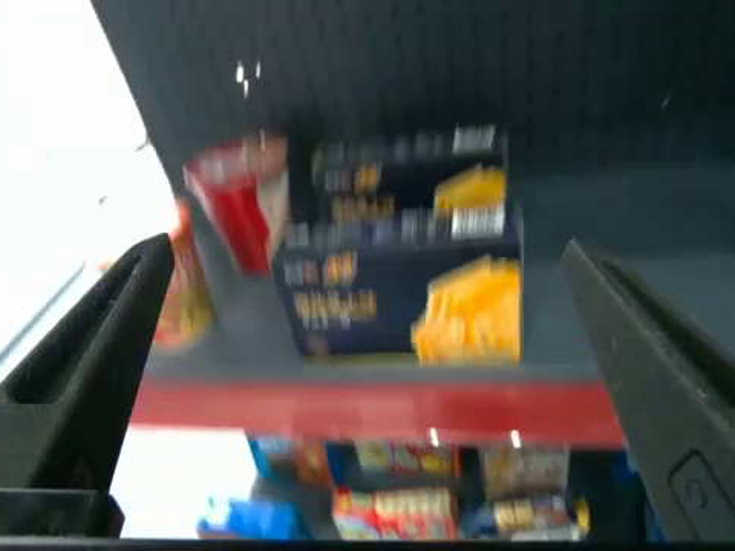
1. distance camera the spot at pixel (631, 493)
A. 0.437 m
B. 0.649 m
B.
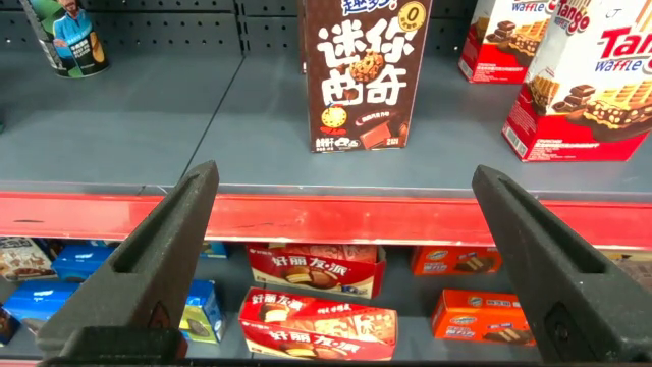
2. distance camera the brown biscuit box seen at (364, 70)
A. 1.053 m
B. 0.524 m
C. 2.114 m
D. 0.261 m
D.
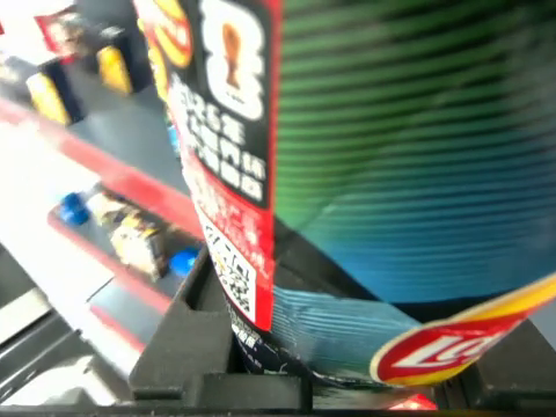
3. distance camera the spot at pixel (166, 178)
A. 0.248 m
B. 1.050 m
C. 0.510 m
C.
